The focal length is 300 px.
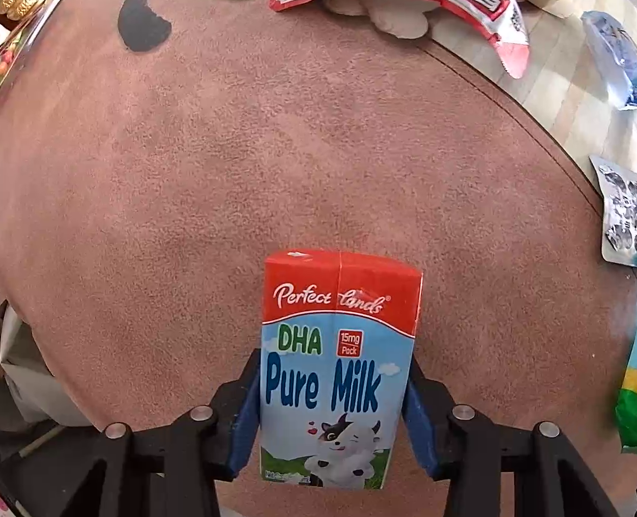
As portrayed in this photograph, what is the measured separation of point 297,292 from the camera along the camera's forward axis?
0.092 m

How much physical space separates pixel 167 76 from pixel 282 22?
7.4 centimetres

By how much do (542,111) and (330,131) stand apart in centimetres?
12.8

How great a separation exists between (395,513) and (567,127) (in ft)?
0.937

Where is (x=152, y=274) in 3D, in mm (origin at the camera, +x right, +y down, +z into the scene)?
(-91, 7, 146)

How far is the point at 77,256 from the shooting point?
150 millimetres

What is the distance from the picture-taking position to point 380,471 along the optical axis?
0.090 meters

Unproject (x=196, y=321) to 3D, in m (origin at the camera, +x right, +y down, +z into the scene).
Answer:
(-0.064, 0.032, 0.146)

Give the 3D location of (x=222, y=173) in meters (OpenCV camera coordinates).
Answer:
(-0.048, -0.043, 0.140)

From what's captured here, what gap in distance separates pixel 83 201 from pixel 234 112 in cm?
11.5

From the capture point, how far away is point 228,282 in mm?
143

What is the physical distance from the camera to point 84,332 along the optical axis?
153mm

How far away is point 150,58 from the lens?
5.52 inches

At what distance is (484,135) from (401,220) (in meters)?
0.066

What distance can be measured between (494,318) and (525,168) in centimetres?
8.2

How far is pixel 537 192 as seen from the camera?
127 mm

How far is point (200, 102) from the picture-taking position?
0.456 ft

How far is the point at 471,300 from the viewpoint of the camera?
0.436 ft
